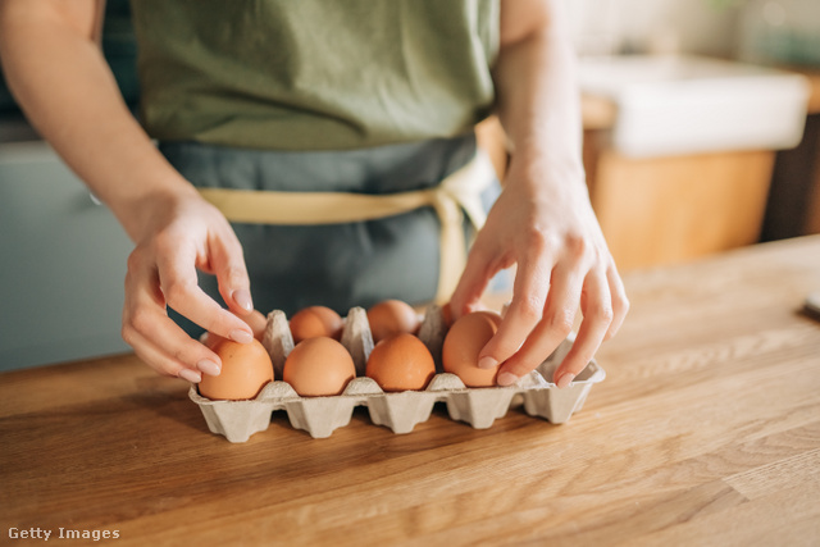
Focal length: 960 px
How wide is the brown egg at 470,347 from the gripper's point of view? Round it.
I'd put it at 0.04 meters.
Could you tell me how long the egg carton at 392,402 is in the real world? Round it.
It's about 0.25 meters long.
